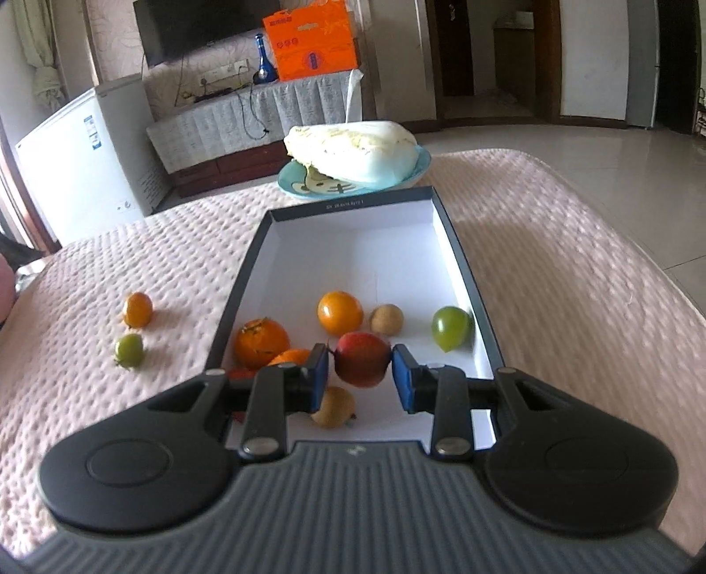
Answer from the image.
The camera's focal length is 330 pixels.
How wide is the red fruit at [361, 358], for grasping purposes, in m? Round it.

0.02

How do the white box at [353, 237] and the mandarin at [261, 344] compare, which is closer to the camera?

mandarin

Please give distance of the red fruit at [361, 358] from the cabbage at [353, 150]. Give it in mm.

300

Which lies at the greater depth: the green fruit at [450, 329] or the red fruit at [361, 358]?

green fruit

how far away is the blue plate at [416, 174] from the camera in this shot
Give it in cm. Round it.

38

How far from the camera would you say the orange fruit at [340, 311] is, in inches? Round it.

9

